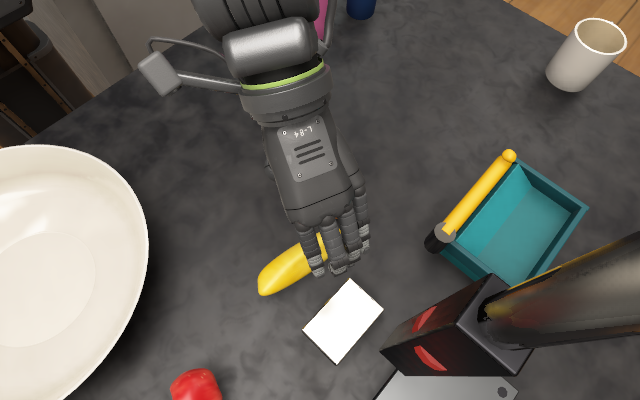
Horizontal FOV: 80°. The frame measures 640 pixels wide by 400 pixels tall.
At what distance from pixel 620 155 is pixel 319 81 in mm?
606

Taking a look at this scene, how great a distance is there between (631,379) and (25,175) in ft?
2.732

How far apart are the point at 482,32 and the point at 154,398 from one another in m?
0.792

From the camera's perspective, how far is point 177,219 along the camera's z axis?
1.794 feet

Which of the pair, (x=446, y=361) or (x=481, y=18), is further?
(x=481, y=18)

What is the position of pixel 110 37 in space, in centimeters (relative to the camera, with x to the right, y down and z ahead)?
(-61.5, -47.7, 111.8)

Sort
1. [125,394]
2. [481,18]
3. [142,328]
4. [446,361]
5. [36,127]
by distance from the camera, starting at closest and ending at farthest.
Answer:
1. [446,361]
2. [125,394]
3. [142,328]
4. [481,18]
5. [36,127]

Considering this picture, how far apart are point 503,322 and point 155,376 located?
0.441 m

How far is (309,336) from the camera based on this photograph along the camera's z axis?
46.2 centimetres

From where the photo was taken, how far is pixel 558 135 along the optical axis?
2.049ft

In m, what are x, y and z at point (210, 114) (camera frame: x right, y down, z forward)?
(-0.179, -0.140, 0.625)

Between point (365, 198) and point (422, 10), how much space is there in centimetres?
59.8

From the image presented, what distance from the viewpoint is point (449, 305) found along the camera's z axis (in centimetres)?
22.2

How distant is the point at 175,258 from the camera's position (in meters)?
0.523

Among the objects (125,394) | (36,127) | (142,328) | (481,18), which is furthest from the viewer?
(36,127)

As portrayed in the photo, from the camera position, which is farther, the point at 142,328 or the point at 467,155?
the point at 467,155

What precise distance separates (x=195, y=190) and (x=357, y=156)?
0.252m

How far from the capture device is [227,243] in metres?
0.534

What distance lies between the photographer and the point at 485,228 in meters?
0.494

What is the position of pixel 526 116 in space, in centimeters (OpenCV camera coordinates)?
(34.6, -14.0, 63.9)

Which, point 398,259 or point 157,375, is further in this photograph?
point 398,259

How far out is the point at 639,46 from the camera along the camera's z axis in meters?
2.035

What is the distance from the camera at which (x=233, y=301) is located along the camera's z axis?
50.1cm
